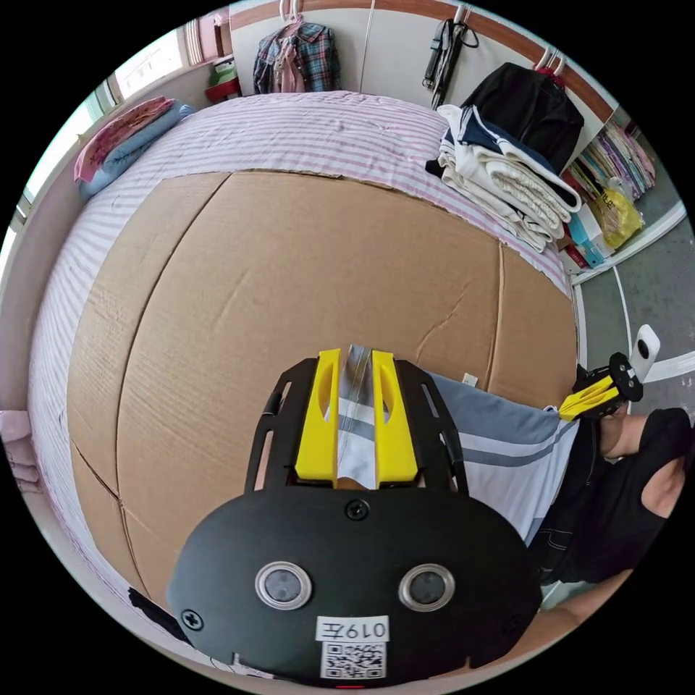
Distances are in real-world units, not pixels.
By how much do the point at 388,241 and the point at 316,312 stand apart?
6.13 inches

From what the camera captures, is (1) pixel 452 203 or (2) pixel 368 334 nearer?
(2) pixel 368 334

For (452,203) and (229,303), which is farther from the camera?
(452,203)

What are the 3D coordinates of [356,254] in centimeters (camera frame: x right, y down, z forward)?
(0.9, -14.2, 27.2)

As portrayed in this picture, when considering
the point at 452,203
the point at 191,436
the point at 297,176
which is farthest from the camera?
the point at 452,203

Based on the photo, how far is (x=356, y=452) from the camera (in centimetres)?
21.8

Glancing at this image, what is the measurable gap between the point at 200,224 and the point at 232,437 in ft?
1.23

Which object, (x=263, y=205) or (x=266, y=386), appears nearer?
(x=266, y=386)

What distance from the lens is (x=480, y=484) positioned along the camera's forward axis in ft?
0.72

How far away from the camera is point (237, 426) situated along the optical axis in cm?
22.7

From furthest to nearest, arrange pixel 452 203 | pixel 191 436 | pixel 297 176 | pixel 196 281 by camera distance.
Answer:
pixel 452 203 > pixel 297 176 > pixel 196 281 > pixel 191 436

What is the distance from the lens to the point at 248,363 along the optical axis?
24.2 centimetres

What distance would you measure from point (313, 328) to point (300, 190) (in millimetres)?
267

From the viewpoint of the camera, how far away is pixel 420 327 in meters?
0.26

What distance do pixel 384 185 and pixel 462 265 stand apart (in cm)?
20.6

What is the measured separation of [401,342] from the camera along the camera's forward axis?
256mm

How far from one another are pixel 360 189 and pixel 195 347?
0.38m

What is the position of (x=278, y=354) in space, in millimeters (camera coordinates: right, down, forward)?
(-90, 1, 246)

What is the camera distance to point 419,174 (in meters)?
0.35

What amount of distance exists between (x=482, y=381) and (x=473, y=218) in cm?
35.7

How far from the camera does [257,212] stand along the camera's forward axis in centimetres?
27.8

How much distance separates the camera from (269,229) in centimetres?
27.4

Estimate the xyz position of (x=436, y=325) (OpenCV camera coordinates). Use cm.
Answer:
(11.7, -3.9, 26.3)
